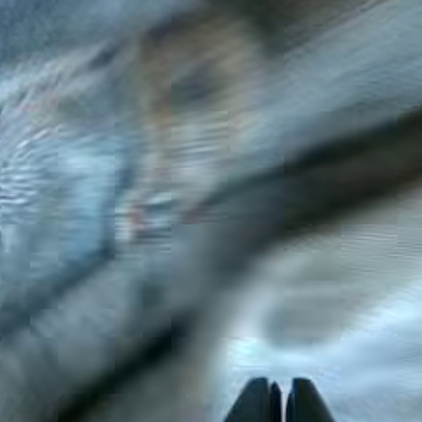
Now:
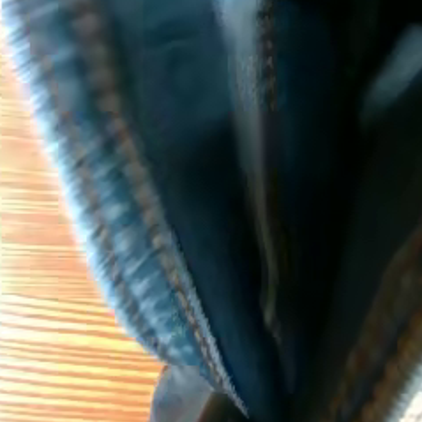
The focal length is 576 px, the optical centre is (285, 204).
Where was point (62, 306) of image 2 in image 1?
out of view
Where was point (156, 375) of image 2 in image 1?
out of view
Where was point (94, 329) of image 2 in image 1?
out of view
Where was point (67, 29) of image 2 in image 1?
out of view
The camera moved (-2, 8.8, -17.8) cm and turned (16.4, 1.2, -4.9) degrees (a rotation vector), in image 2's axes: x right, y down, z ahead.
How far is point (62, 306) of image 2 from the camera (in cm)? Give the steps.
Match in image 1: out of view, so can't triangulate
Estimated depth ≈ 28.1 cm
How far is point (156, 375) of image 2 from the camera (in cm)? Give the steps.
Match in image 1: out of view, so can't triangulate
Estimated depth ≈ 31.2 cm
